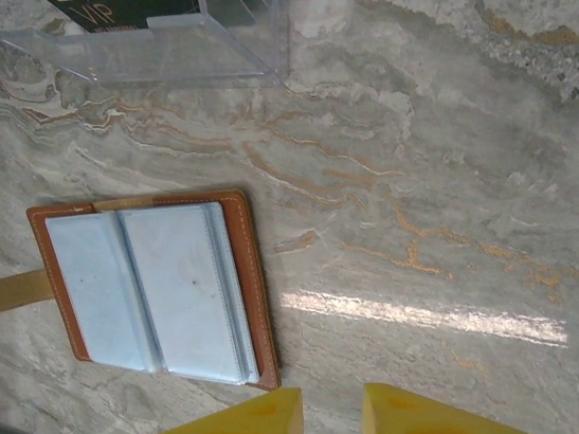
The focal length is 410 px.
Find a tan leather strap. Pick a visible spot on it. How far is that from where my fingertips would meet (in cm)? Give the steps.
Where the fingertips would meet: at (333, 404), depth ≈ 9.3 cm
Tan leather strap: at (17, 290), depth ≈ 25.9 cm
Forward = object depth − fingertip depth = 25.9 − 9.3 = 16.6 cm
Right of the fingertips ≈ -19.8 cm
Down from the fingertips ≈ -0.9 cm
Straight-line distance = √(forward² + right² + down²) = √(16.6² + (-19.8)² + (-0.9)²) = 25.9 cm
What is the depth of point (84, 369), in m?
0.293
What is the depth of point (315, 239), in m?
0.183
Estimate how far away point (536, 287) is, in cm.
15.2
